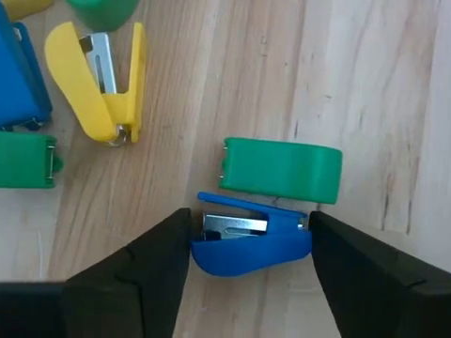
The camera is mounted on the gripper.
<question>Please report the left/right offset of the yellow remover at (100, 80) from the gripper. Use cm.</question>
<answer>left: 4.9 cm</answer>
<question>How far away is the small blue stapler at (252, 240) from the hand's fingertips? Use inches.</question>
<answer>approx. 0.6 in</answer>
